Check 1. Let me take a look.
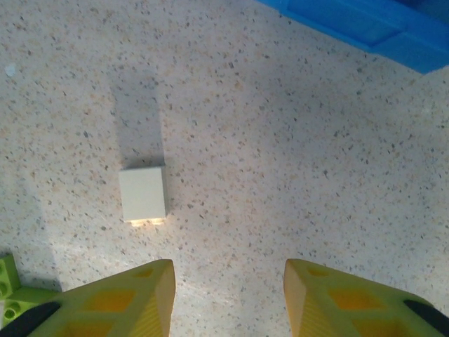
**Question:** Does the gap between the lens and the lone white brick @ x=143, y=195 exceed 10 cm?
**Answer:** Yes

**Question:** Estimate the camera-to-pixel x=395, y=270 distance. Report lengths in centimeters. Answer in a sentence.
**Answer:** The z-distance from the camera to pixel x=395, y=270 is 23 cm.

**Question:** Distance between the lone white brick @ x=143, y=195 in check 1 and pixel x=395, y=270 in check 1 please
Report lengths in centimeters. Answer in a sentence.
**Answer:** The distance of the lone white brick @ x=143, y=195 in check 1 from pixel x=395, y=270 in check 1 is about 21 cm.

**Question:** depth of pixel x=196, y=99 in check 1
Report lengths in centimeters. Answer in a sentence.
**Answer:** The estimated depth of pixel x=196, y=99 in check 1 from the camera is 21 cm.

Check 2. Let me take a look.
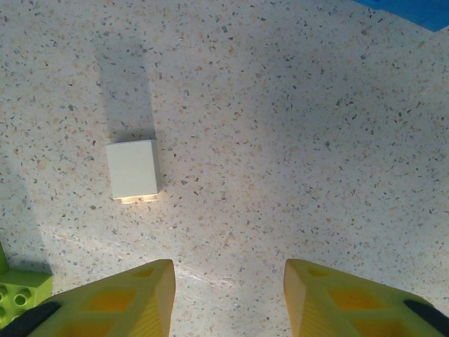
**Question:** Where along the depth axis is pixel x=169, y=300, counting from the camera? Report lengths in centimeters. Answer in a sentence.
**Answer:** Along the camera's viewing axis, pixel x=169, y=300 is 9 cm out.

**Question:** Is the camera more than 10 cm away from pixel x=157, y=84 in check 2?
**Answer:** Yes

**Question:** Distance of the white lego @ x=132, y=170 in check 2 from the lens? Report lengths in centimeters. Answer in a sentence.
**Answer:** In camera coordinates, the white lego @ x=132, y=170 in check 2 has a depth of 19 cm.

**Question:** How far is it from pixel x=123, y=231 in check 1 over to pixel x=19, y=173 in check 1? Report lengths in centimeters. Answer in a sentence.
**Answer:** Between pixel x=123, y=231 in check 1 and pixel x=19, y=173 in check 1, the distance is 9 cm.

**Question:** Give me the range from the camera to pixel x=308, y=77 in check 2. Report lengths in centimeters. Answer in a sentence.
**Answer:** Pixel x=308, y=77 in check 2 lies at roughly 20 cm from the camera.

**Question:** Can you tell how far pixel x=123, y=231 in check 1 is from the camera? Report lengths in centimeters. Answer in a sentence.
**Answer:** The distance between the lens and pixel x=123, y=231 in check 1 is 22 cm.

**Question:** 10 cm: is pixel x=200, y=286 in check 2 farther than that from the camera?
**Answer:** Yes

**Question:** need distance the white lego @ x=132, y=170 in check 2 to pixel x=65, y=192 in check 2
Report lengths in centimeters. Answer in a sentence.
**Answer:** The real-world distance between the white lego @ x=132, y=170 in check 2 and pixel x=65, y=192 in check 2 is approximately 6 cm.

